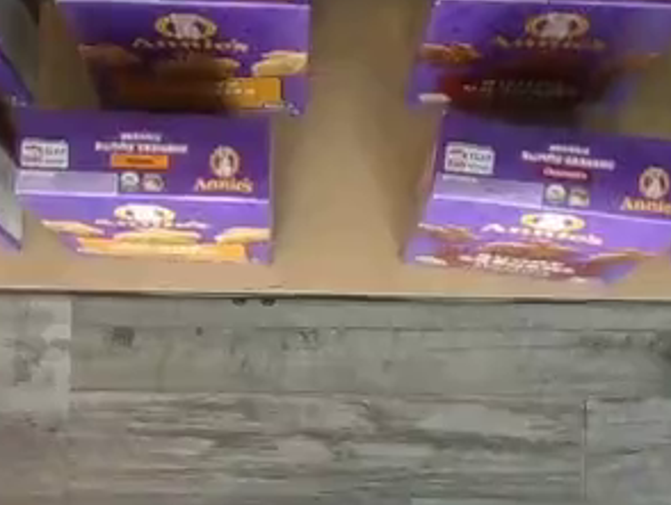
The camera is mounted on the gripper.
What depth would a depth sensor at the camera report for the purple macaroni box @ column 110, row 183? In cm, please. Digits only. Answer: 73
